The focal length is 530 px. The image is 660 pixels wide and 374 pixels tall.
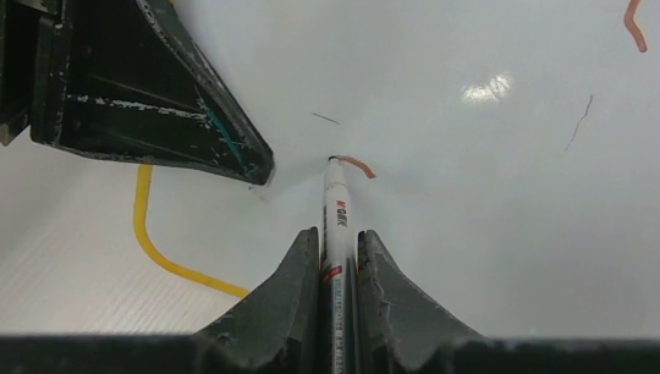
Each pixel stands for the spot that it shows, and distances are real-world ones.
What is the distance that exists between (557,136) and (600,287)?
2.97 inches

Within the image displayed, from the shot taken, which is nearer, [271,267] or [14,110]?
[14,110]

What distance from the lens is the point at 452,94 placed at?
0.190m

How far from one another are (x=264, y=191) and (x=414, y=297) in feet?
0.456

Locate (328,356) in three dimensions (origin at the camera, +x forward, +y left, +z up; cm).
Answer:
(10.0, 0.0, -3.2)

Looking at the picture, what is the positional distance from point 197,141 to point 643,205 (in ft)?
0.567

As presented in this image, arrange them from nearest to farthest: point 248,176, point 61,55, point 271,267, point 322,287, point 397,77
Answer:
point 322,287 < point 61,55 < point 397,77 < point 248,176 < point 271,267

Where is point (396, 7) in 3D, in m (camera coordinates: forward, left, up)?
(0.178, -0.023, 0.061)

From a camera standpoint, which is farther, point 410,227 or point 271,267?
point 271,267

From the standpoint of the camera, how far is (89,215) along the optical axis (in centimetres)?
29.6

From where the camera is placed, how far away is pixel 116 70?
0.183 m

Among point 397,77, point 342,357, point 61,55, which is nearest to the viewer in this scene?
point 342,357

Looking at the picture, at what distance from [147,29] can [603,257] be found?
0.194 m

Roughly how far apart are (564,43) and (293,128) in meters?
0.102

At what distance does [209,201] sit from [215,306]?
7.6cm

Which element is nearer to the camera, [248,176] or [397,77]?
[397,77]

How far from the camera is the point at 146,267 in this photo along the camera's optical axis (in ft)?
0.948

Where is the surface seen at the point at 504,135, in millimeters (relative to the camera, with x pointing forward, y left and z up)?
(194, -65, 19)

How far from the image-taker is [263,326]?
0.269ft

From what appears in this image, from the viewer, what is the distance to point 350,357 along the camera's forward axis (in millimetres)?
100

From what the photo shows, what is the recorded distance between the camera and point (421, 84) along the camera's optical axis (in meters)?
0.191

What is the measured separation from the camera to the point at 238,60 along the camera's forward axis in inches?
7.80

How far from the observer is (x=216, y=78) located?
19.7 cm
